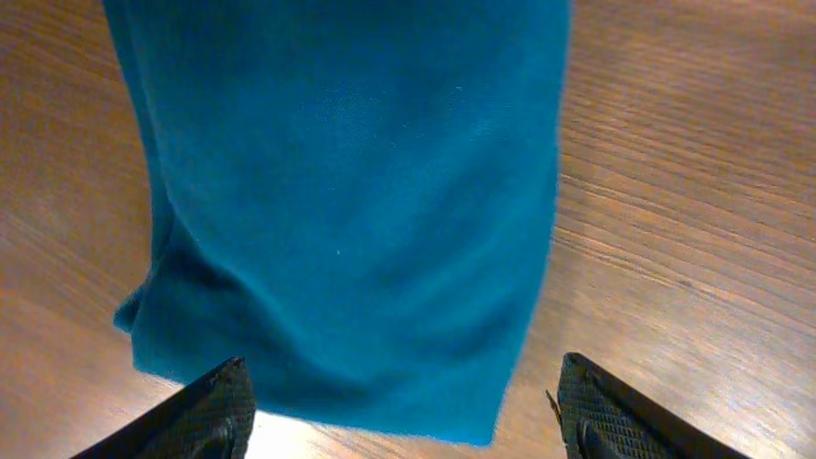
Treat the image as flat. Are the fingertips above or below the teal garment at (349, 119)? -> below
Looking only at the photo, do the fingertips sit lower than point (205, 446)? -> no
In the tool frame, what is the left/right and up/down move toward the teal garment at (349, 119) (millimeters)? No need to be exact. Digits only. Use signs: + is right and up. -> [-21, 42]
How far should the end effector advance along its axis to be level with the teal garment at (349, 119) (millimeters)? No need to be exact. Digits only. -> 83
